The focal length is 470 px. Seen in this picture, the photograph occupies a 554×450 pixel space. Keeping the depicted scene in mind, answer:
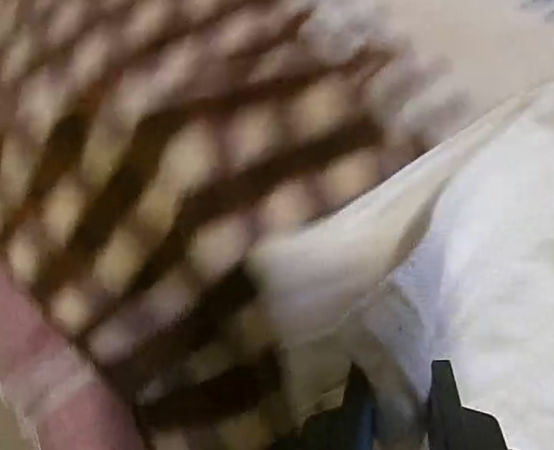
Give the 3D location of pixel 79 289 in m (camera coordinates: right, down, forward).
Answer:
(-0.085, 0.025, 0.184)

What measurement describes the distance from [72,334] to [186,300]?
0.053m

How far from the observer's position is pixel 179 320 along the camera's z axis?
0.176 metres

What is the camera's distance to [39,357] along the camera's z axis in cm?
19.2

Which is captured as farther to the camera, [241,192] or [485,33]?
[485,33]

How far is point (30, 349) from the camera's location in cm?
19.4

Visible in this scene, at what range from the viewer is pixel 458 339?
15.7cm

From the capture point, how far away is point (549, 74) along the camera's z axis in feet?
0.799

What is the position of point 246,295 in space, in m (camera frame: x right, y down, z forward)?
(-0.012, 0.027, 0.179)

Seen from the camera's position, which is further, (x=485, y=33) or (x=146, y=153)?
(x=485, y=33)

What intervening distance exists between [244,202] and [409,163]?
7.7cm

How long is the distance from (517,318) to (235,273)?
4.42 inches

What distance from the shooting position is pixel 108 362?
0.549ft

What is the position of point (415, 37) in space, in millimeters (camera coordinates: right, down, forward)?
(70, -103, 232)

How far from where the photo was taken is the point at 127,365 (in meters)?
0.169

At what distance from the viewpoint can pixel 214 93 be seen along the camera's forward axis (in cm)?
19.5

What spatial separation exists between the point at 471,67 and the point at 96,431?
261 mm

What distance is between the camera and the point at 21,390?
198 millimetres

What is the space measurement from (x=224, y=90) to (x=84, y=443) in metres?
0.167

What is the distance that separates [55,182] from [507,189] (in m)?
0.193
